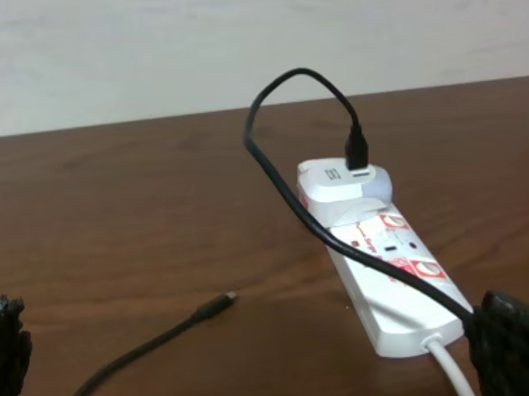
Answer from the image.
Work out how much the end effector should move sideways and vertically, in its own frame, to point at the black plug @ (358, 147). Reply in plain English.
You'd move 3.5 inches right and 2.0 inches down.
